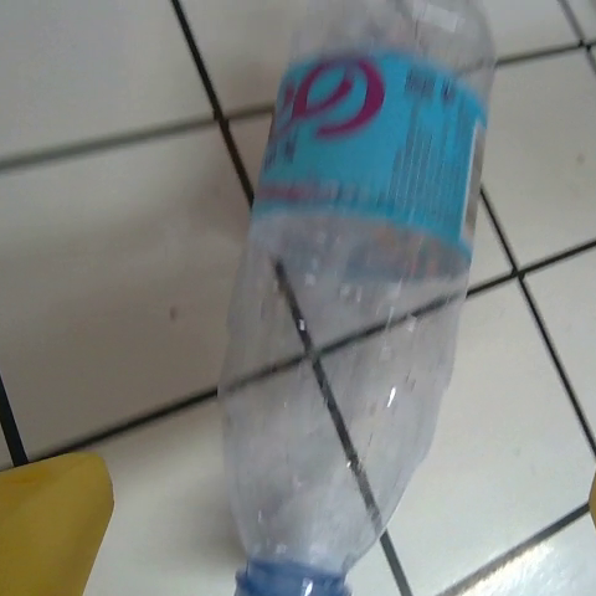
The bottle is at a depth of thirteen centimetres.
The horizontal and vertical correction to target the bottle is zero centimetres to the right and three centimetres up.
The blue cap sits thirteen centimetres from the camera.
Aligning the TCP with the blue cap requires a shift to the left.
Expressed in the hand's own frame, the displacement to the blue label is one centimetre to the right, five centimetres up and six centimetres forward.
